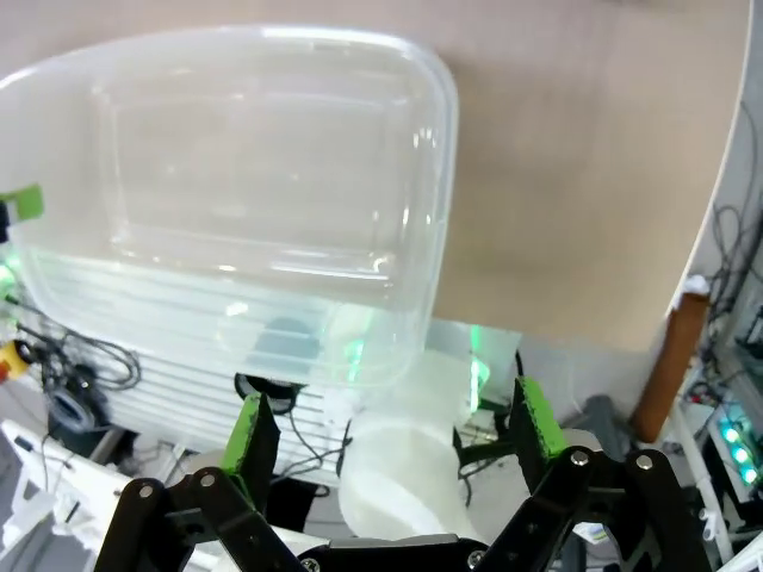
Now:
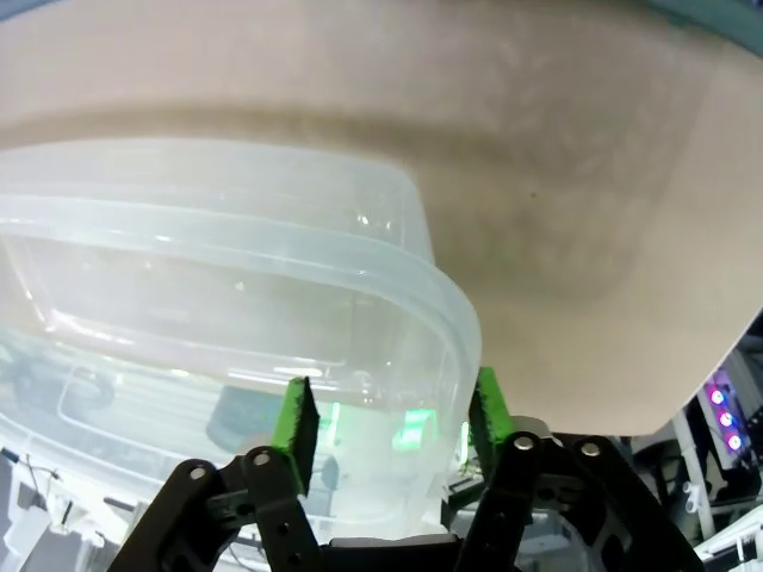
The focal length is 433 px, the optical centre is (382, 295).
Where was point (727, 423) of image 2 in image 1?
[742, 459]
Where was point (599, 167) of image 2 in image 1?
[540, 75]
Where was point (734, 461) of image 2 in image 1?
[751, 493]
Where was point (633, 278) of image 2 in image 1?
[585, 162]
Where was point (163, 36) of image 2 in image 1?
out of view
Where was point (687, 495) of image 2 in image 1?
[703, 522]
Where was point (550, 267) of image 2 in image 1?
[519, 152]
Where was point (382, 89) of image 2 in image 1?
[400, 30]
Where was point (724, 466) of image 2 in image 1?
[741, 500]
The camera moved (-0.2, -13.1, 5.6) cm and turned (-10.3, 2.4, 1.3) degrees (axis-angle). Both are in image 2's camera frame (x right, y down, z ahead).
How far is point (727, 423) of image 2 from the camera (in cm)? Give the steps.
Match in image 1: (742, 459)
Lens distortion: too large to triangulate
Depth ≈ 128.1 cm
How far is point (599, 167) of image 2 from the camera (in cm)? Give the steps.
Match in image 1: (540, 75)
Lens distortion: too large to triangulate
Depth ≈ 16.0 cm
